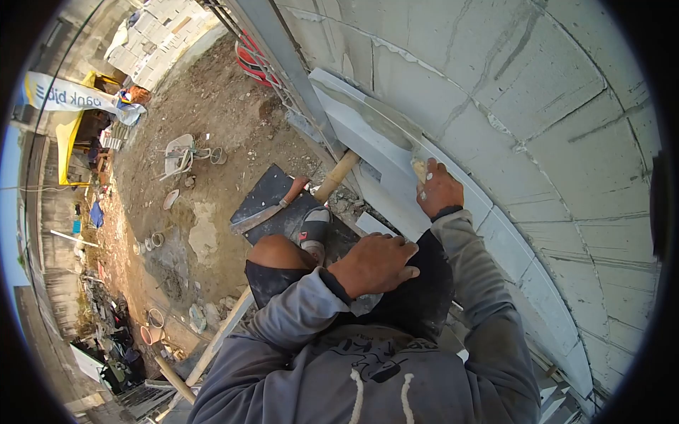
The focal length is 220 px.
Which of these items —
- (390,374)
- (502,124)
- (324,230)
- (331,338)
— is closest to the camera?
(390,374)

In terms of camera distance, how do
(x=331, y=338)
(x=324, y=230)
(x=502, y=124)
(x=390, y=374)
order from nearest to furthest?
(x=390, y=374) → (x=502, y=124) → (x=331, y=338) → (x=324, y=230)

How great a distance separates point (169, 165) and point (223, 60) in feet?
8.587

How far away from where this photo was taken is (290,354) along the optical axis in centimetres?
27.7

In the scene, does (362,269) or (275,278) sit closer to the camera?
(362,269)

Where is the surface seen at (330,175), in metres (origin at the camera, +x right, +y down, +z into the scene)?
(-0.033, -0.142, 0.847)

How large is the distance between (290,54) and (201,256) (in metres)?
3.454

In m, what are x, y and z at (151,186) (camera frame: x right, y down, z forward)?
(-4.534, -0.596, 3.820)

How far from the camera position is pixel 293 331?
27.6 centimetres

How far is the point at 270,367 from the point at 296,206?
61.8 cm

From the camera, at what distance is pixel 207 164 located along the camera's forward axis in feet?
10.437

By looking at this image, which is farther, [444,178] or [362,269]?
[444,178]

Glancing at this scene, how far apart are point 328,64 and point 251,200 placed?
1.875 feet

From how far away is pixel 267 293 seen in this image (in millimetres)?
325

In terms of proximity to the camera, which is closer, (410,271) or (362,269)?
(362,269)

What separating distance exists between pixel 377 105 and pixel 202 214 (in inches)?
129.94

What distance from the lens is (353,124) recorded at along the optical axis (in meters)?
0.477

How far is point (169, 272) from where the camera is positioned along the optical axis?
3364 millimetres

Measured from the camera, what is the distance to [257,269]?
33.0 cm

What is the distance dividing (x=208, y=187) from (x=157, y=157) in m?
2.442

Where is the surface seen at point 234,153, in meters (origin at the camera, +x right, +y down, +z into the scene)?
(-1.709, -0.950, 3.171)

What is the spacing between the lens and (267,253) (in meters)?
0.330

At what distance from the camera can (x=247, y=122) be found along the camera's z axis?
316.8 cm
